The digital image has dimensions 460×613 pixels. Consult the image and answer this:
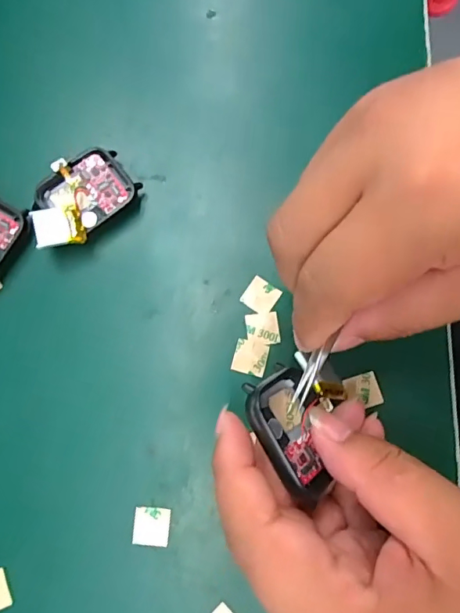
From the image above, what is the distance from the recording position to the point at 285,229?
160 millimetres

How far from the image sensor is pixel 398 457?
161mm

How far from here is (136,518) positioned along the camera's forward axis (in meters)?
0.206

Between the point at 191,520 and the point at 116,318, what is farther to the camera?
the point at 116,318

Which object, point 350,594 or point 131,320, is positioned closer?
point 350,594

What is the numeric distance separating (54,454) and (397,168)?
0.187 m

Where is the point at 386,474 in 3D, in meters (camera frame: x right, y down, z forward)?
(0.052, 0.055, 0.156)

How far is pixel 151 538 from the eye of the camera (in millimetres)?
205

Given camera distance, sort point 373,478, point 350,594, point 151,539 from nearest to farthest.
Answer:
point 350,594, point 373,478, point 151,539

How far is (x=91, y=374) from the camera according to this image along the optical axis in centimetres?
22.8

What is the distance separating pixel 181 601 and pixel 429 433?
130 millimetres

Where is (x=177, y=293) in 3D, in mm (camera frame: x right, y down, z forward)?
(-25, -6, 231)

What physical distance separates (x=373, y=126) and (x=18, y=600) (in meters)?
0.230

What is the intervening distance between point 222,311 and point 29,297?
9.5 cm

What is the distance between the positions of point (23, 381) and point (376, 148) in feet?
0.608

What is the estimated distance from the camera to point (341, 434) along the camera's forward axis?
173mm

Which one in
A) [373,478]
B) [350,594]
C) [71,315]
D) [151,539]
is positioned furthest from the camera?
[71,315]

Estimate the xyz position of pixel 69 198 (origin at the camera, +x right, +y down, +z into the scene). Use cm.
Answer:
(-8.1, -5.4, 23.6)

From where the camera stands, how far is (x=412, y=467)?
15.8 centimetres

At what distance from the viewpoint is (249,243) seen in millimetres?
235

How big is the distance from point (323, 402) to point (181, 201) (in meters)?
0.123

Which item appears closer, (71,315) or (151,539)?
(151,539)

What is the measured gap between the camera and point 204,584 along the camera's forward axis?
0.658ft
